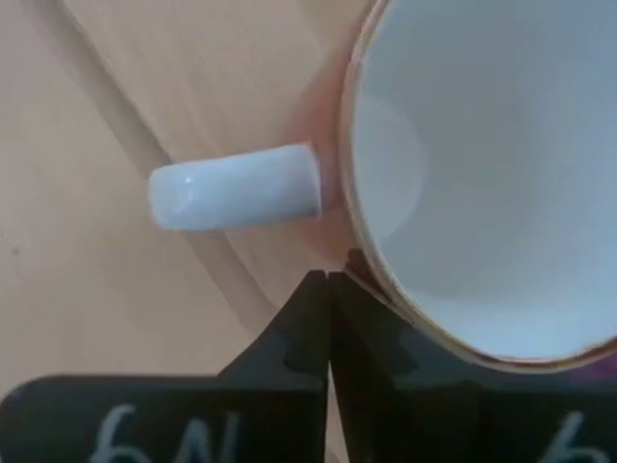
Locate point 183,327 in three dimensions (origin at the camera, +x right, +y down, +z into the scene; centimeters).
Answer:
(-7.1, 5.4, 23.3)

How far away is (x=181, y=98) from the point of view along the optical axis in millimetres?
177

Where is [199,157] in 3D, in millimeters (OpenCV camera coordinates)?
(-48, -32, 181)

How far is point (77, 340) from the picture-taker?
8.56 inches

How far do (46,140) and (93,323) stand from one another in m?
0.10

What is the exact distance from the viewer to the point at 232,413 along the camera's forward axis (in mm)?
34

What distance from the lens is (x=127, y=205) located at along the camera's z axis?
221mm

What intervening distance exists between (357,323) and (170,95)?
0.459 feet

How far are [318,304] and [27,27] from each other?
0.709 ft

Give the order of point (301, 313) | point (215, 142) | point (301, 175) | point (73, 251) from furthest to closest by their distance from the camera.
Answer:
point (73, 251)
point (215, 142)
point (301, 175)
point (301, 313)

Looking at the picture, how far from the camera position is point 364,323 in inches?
3.10

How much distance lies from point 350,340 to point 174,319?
0.17 meters

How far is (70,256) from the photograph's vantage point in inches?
8.43

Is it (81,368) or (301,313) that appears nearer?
(301,313)

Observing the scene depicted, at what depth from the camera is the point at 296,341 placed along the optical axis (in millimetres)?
69

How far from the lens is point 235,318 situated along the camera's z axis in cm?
24.1

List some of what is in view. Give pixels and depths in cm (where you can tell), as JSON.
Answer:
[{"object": "white handle", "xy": [238, 187], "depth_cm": 11.1}, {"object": "reddish mug", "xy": [495, 167]}]

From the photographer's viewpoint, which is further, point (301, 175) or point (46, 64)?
point (46, 64)
